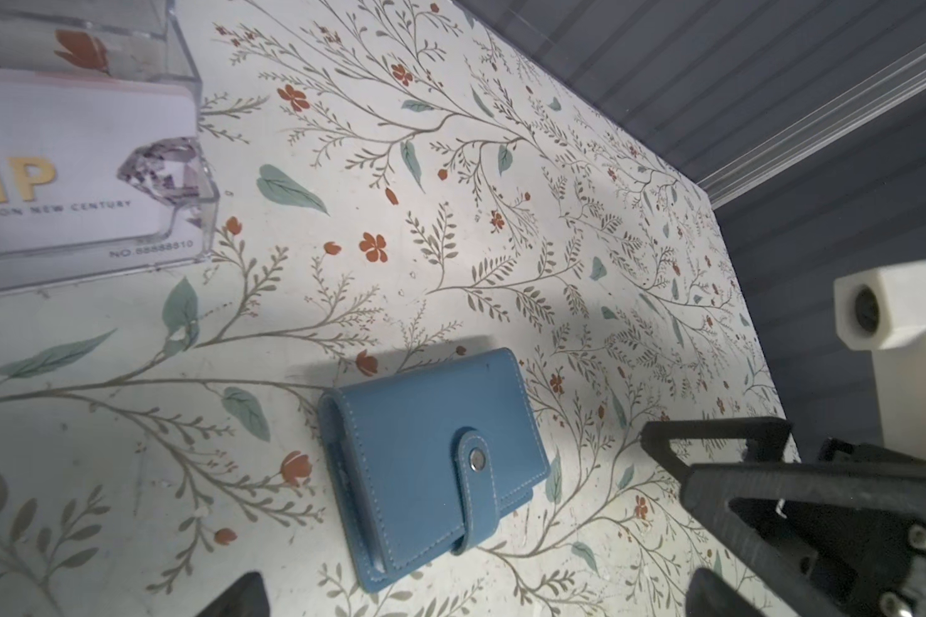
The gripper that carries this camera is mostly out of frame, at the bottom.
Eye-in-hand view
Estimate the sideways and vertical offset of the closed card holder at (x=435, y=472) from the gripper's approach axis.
left 15 millimetres, down 34 millimetres
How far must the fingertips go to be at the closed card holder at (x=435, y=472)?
85 millimetres
